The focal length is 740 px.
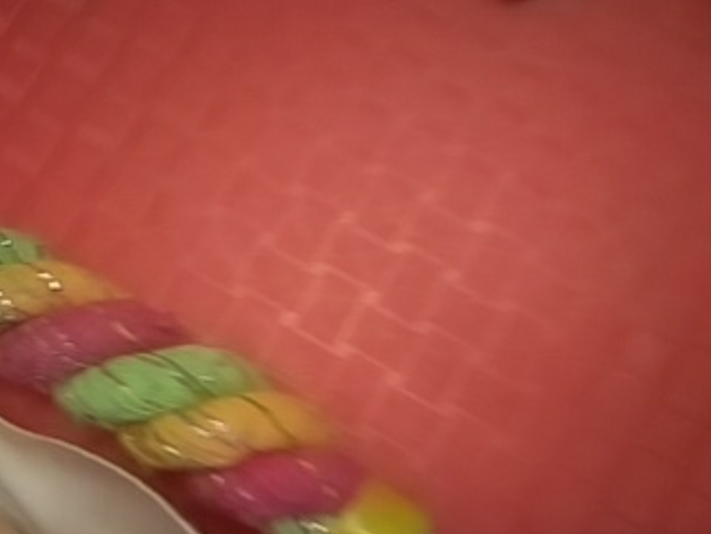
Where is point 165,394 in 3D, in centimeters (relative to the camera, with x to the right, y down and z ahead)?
(-2.2, 1.4, 8.2)

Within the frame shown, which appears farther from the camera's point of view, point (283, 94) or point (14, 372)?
point (283, 94)

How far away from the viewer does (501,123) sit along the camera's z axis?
11.1 cm

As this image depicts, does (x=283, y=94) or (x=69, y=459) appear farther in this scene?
(x=283, y=94)

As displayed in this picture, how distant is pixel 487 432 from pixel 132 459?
0.048 meters

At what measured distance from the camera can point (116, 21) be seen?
0.112 meters

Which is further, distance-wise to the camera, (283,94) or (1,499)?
(283,94)

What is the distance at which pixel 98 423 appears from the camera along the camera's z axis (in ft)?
0.278

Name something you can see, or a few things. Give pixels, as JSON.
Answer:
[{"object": "rope", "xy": [47, 337]}]

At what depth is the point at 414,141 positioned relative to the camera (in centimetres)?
11.0

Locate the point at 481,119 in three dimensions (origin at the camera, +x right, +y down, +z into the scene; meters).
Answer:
(0.018, -0.021, 0.111)

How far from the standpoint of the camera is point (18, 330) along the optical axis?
0.084 metres

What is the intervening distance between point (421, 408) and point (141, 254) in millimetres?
45

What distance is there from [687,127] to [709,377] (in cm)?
3.6

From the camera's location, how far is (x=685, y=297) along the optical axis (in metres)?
0.106

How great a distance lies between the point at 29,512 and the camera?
0.263 feet

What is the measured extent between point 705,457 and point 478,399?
3.2cm

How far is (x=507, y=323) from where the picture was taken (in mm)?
104
